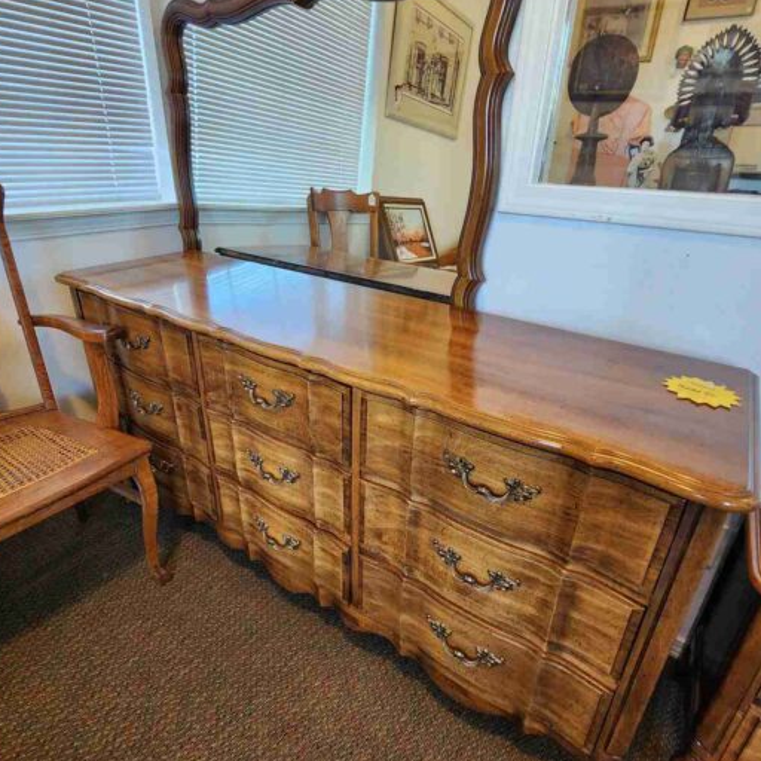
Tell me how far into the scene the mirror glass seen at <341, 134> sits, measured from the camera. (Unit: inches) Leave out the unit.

52.3

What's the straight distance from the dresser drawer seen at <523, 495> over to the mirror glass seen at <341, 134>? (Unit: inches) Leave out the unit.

38.7

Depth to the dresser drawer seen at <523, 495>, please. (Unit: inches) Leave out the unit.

32.1

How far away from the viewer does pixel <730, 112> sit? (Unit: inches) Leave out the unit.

35.9

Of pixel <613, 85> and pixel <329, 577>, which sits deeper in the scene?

pixel <329, 577>

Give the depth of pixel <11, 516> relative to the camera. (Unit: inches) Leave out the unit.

40.2

